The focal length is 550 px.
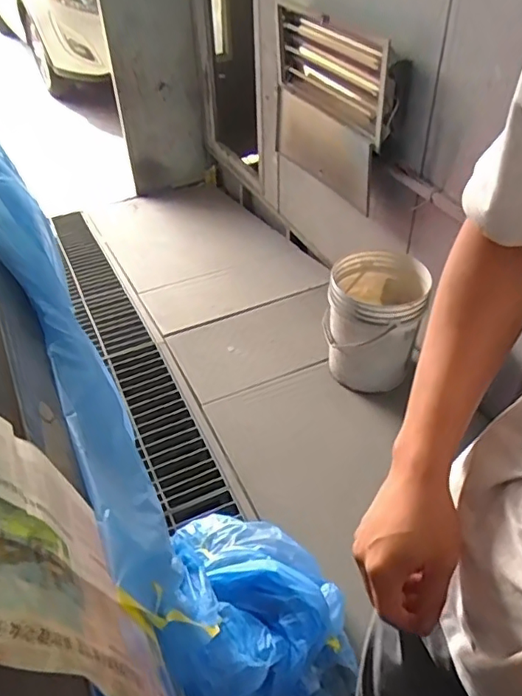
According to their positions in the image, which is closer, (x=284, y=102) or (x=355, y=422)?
(x=355, y=422)

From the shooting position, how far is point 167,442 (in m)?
1.672

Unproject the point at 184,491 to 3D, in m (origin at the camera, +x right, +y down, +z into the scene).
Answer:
(-0.212, 0.398, 1.538)

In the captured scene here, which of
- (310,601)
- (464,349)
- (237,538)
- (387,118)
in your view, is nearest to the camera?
(464,349)

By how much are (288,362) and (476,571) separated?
1.478 meters

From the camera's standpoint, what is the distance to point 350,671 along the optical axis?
3.802 ft

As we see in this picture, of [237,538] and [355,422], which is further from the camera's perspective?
[355,422]

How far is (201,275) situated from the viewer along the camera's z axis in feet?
7.844

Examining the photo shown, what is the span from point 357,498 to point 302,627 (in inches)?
32.97

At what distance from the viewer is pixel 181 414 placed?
1751 mm

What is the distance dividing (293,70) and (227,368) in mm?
1232

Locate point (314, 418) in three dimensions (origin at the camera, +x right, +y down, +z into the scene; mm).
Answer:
(185, 244, 1921)

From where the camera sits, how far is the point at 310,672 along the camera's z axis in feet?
3.649

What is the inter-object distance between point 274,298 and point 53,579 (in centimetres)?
183.6

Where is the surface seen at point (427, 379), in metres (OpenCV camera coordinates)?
(0.140, 0.026, 0.468)

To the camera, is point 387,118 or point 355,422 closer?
point 387,118

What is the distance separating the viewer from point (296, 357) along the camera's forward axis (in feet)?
6.294

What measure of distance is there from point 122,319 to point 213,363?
0.497m

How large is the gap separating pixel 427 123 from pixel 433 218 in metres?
0.268

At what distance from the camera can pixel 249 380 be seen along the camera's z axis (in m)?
1.855

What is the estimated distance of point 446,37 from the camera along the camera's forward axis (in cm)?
143.1

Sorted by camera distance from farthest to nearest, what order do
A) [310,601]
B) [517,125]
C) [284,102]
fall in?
1. [284,102]
2. [310,601]
3. [517,125]

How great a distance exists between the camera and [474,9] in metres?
1.354
